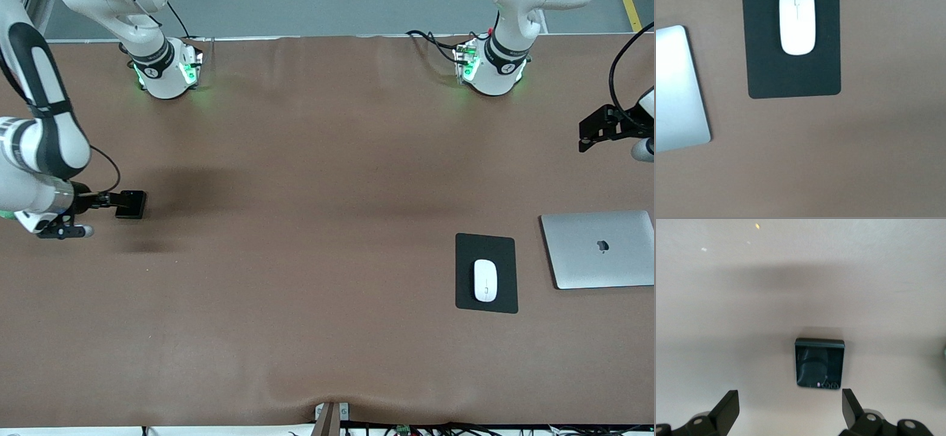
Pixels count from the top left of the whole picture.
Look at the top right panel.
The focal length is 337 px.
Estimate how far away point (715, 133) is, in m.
0.62
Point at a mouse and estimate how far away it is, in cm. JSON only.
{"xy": [795, 20], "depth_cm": 55.2}
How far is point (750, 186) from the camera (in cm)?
64.0
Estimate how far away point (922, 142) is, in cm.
61.4
